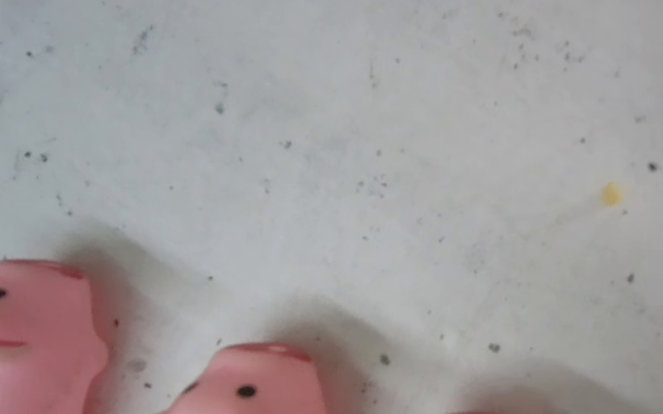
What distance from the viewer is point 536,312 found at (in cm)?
9.9

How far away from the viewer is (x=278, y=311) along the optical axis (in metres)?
0.123

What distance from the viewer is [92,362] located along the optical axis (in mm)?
133

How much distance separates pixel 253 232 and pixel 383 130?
0.036 meters

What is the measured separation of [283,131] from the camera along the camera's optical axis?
130mm

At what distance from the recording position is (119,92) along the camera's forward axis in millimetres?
151

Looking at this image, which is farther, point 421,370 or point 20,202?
point 20,202

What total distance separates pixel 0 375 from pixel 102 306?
26mm

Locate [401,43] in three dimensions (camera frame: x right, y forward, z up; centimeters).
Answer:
(1.6, 12.2, 3.3)

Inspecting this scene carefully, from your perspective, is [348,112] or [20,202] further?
[20,202]

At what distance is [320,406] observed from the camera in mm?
106

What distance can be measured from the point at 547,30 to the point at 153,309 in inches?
4.10

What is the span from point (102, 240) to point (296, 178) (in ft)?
0.165

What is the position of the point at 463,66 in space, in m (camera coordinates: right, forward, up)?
(0.028, 0.115, 0.027)

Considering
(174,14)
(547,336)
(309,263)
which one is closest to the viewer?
(547,336)

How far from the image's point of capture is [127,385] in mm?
137

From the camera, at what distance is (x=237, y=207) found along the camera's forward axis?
0.132m

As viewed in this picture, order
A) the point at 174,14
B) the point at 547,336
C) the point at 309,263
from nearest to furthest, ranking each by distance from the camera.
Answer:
1. the point at 547,336
2. the point at 309,263
3. the point at 174,14

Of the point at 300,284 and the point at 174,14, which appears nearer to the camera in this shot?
the point at 300,284

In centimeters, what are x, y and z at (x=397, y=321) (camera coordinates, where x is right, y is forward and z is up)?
(1.4, 11.1, -2.2)

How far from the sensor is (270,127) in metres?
0.132

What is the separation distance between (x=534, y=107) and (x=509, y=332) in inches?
1.69
